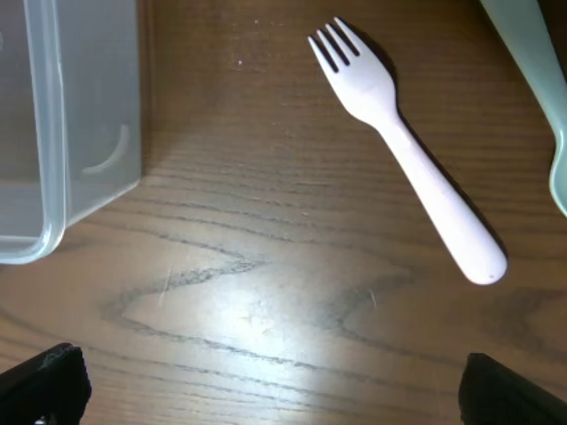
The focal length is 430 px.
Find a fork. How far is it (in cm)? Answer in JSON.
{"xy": [355, 71], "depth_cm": 20.8}
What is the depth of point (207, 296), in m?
0.263
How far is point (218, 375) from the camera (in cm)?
27.7
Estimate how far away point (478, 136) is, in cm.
21.5
